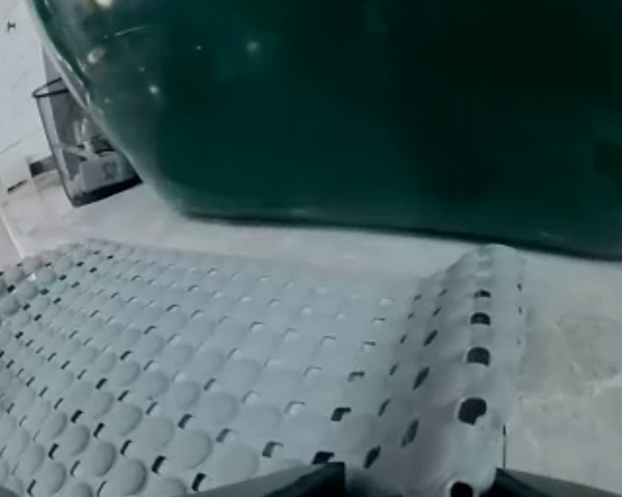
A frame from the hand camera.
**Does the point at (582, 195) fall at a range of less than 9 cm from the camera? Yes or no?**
no

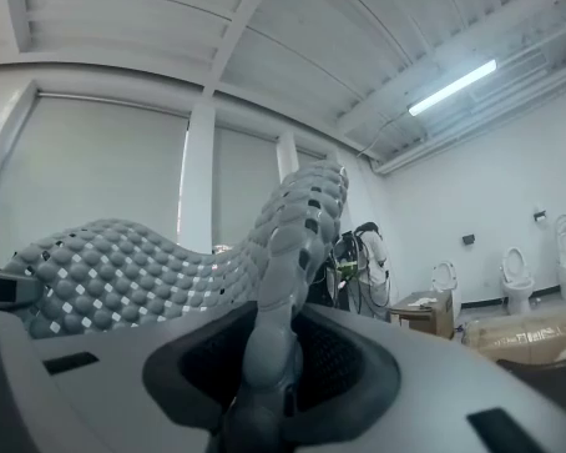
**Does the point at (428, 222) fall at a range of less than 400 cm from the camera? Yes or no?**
yes

